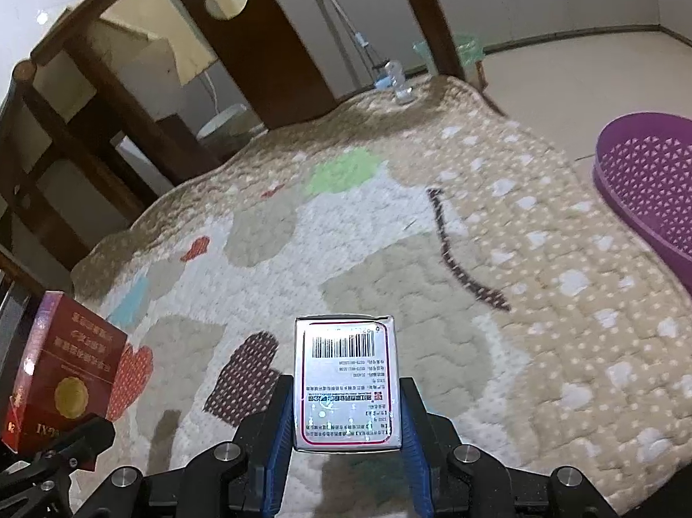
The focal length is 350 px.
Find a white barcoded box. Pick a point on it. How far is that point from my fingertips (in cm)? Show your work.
Where the fingertips would meet: at (345, 391), depth ≈ 12.9 cm
White barcoded box: at (346, 387), depth ≈ 11.0 cm
Forward = object depth − fingertip depth = 11.0 − 12.9 = -1.9 cm
Right of the fingertips ≈ 0.0 cm
Down from the fingertips ≈ -0.7 cm
Straight-line distance = √(forward² + right² + down²) = √((-1.9)² + 0.0² + (-0.7)²) = 2.0 cm
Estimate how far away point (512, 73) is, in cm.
110.5
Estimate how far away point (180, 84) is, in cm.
39.7
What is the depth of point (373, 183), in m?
0.291
